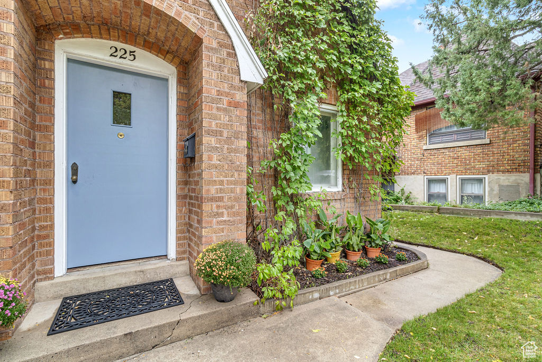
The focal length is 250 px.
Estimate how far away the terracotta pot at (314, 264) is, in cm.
349.0
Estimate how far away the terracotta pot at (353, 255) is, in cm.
403.5
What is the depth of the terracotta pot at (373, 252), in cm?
420.3
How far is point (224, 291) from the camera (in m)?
2.389
